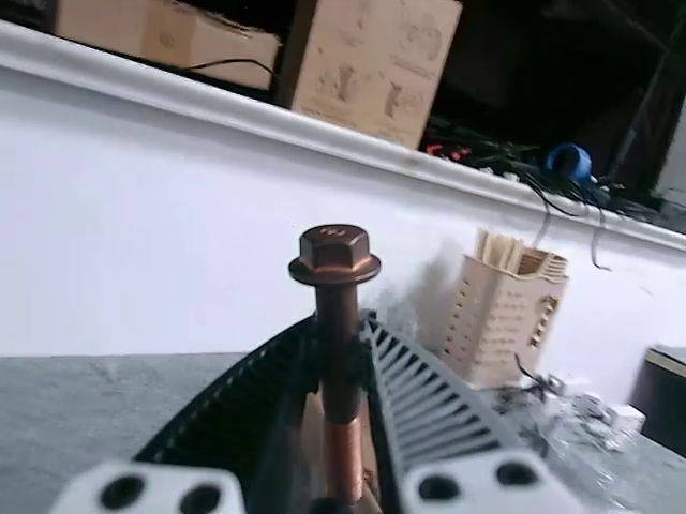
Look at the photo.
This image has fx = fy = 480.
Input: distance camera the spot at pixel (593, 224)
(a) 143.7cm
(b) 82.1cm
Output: (b) 82.1cm
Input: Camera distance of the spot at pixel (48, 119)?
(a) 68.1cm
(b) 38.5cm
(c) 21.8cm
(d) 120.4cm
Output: (b) 38.5cm
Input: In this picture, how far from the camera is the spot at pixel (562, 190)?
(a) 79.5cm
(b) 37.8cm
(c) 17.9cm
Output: (a) 79.5cm
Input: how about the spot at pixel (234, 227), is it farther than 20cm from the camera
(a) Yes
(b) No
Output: (a) Yes
